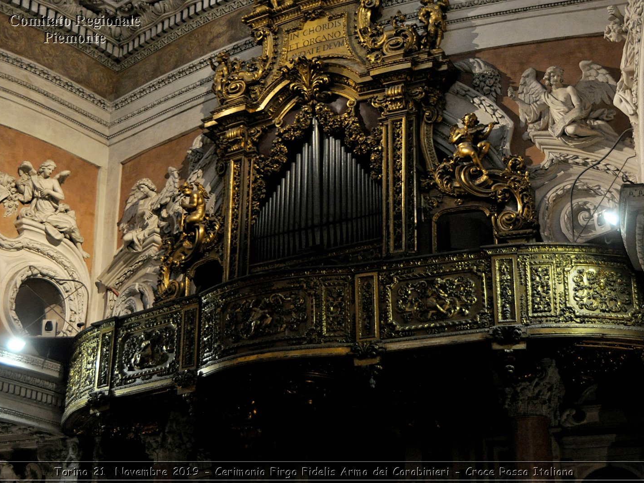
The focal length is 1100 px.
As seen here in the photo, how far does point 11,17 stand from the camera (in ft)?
55.3

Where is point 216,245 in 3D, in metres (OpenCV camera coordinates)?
(-1.40, 0.05, 14.50)

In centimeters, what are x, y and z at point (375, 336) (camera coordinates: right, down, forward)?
(56, 100, 1155)

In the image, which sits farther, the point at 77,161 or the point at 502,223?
the point at 77,161

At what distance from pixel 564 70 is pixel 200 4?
20.2 feet

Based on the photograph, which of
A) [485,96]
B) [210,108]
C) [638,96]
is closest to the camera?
[638,96]

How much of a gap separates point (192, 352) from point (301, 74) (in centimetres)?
421

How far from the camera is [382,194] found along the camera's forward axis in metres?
13.3

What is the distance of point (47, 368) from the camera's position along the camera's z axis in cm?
1471

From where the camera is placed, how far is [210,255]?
47.6 feet

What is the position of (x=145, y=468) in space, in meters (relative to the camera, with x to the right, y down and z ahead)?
(-2.40, 3.08, 14.87)

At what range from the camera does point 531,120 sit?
44.0 ft

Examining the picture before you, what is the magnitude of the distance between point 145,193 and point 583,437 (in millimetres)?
7507

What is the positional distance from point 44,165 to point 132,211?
149 centimetres

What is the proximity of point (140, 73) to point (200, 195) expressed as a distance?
3759mm

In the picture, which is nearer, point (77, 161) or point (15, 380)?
point (15, 380)

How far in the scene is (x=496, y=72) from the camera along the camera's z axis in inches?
547

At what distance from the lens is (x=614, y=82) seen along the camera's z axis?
13.1 m

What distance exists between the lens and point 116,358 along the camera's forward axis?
44.3 ft

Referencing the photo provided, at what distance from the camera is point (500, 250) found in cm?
1145

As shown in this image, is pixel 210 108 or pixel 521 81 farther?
pixel 210 108

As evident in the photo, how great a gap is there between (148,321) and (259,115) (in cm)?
333

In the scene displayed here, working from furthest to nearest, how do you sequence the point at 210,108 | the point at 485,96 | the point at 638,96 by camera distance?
the point at 210,108
the point at 485,96
the point at 638,96
